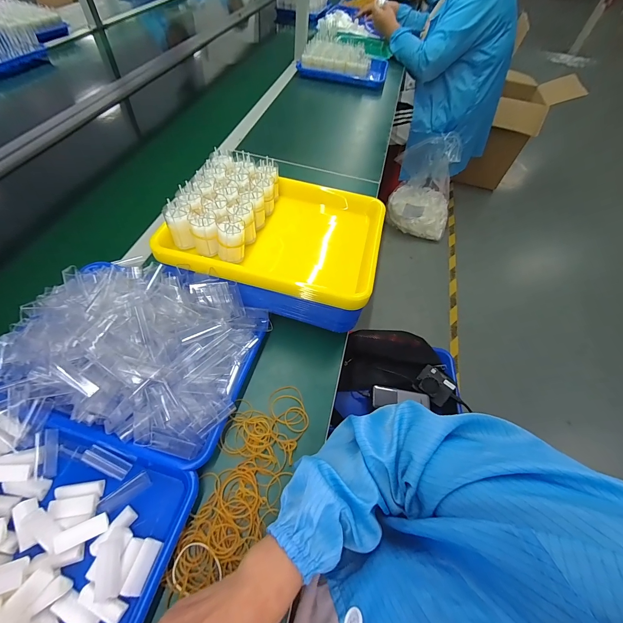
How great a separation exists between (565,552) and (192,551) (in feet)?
1.109

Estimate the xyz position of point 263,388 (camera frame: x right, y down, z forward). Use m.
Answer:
(-0.074, 0.119, 0.458)

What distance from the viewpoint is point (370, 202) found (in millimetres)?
536

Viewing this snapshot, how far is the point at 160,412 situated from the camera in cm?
35.3

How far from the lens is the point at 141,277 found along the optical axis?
1.380ft

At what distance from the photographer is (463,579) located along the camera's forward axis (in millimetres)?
213

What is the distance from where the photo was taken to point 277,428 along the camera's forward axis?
15.89 inches

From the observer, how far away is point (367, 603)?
23.4 cm

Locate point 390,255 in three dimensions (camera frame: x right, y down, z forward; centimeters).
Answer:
(46.4, -33.0, 175.8)

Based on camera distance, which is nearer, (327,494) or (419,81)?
(327,494)

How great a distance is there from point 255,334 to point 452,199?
2.090 metres

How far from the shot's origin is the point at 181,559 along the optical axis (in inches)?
12.33

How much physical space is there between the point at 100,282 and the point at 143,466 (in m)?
0.245

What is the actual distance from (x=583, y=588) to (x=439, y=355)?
66.2cm

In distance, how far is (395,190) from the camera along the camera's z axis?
68.23 inches

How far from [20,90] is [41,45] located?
17.6cm

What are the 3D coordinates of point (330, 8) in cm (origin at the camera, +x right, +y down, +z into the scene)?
(10.2, -165.3, 162.0)

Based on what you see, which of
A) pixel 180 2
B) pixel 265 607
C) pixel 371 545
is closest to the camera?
pixel 265 607

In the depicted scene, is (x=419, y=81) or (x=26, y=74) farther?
(x=419, y=81)

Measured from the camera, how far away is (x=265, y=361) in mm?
472

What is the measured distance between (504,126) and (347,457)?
7.524ft

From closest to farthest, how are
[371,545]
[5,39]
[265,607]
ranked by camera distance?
1. [265,607]
2. [371,545]
3. [5,39]

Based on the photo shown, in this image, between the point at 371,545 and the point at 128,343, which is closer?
the point at 371,545
